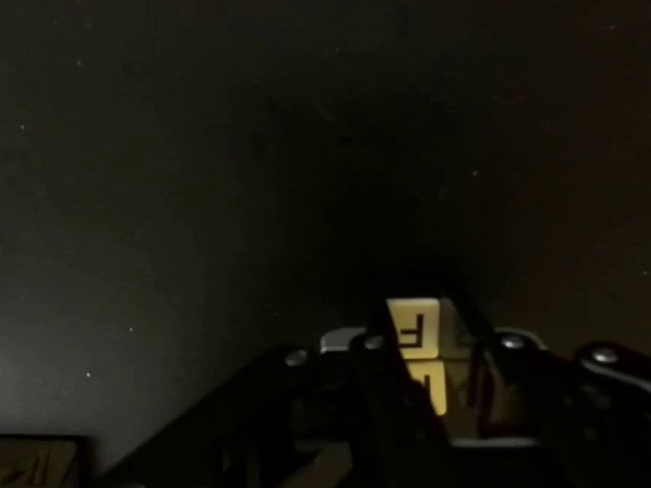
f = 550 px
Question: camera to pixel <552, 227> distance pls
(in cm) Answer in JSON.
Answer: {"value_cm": 16.9}

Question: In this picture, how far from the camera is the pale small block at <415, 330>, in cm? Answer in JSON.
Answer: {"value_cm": 16.6}

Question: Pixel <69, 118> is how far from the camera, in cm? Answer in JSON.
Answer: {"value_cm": 15.8}

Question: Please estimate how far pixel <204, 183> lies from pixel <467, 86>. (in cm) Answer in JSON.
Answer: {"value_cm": 8.2}

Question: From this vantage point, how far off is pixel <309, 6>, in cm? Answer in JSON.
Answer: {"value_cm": 15.3}

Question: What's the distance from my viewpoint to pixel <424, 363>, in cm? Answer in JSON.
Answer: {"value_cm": 16.7}

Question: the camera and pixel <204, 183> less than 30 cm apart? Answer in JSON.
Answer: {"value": true}

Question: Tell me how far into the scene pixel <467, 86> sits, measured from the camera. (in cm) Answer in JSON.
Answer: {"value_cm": 16.0}

